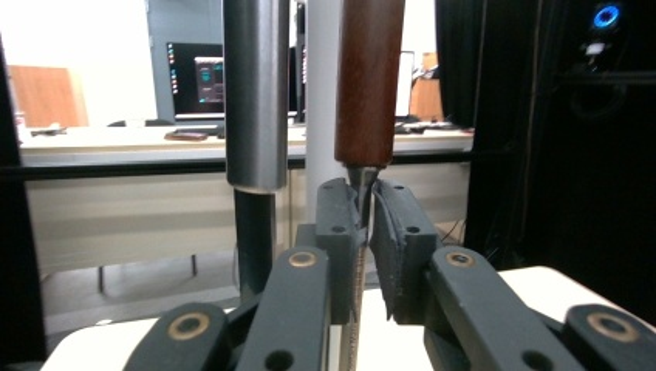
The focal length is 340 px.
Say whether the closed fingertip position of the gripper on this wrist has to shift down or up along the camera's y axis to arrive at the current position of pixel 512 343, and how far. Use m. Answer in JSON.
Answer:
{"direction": "down", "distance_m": 0.018}

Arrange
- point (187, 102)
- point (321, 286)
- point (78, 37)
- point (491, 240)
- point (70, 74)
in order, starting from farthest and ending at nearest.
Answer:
1. point (78, 37)
2. point (70, 74)
3. point (187, 102)
4. point (491, 240)
5. point (321, 286)

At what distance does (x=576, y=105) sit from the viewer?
1203 mm

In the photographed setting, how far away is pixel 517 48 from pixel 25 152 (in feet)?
5.692

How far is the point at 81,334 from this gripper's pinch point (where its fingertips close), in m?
0.500

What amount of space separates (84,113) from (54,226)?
2.460 m

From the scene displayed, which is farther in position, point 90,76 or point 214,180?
point 90,76

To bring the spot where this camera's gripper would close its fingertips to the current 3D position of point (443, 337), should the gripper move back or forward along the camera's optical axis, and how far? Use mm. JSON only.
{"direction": "back", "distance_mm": 41}

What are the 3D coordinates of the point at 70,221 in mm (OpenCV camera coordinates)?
(-964, 139, 1244)

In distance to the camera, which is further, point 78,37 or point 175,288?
point 78,37

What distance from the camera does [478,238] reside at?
4.634 ft

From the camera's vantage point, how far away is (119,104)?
354.5cm

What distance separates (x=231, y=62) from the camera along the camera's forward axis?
95mm

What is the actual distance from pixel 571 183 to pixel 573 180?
0.042 ft

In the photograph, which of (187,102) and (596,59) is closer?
(596,59)

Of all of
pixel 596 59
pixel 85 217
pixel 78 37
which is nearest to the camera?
pixel 596 59

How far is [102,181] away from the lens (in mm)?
1240

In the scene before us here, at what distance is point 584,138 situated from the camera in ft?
3.943

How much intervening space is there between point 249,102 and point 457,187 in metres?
1.817

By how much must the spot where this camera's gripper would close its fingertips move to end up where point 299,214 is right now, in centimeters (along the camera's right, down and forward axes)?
(-14.0, 12.7, 141.9)

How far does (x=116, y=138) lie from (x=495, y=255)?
5.388 ft

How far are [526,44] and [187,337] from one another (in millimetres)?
1453

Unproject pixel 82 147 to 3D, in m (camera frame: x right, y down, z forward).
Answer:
(-0.857, -0.130, 1.161)

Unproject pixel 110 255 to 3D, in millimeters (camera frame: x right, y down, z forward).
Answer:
(-861, 282, 1318)

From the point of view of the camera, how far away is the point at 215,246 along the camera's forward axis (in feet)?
4.708

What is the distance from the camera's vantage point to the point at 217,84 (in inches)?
61.27

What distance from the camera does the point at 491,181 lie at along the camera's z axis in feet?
4.372
